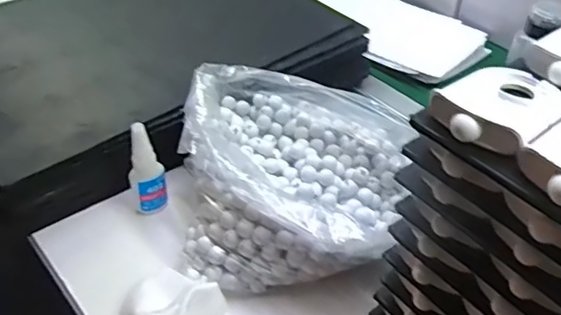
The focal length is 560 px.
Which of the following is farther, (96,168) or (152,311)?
(96,168)

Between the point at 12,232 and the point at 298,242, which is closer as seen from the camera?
the point at 298,242

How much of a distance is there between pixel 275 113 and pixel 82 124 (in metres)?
0.206

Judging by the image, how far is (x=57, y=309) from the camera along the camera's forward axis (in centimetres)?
111.0

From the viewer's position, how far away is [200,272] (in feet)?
1.640

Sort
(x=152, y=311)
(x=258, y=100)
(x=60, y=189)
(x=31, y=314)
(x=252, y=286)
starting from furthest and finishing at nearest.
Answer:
(x=31, y=314), (x=258, y=100), (x=60, y=189), (x=252, y=286), (x=152, y=311)

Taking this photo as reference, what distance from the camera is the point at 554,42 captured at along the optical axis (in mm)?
361

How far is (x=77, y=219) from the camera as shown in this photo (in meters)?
0.581

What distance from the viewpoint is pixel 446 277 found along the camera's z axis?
14.73 inches

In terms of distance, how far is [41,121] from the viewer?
1.933 ft

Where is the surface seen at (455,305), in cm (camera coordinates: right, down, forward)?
(12.5, 10.6, 38.9)

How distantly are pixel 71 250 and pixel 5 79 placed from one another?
0.220 metres

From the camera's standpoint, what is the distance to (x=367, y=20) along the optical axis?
93.9 cm

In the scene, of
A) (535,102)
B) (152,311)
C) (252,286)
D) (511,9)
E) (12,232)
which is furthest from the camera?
(12,232)

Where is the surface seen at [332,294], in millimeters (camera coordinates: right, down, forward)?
(48, 128, 510)

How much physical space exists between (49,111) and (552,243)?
517mm

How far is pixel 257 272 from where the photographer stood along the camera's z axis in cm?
49.7

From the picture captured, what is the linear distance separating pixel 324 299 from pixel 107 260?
0.793 feet

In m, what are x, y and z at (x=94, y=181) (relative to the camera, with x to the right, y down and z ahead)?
(-0.193, 0.026, 0.584)

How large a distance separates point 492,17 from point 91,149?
63.5cm

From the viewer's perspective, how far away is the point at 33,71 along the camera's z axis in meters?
0.682

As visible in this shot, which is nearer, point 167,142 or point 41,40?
point 167,142

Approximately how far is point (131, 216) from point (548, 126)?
1.432 feet
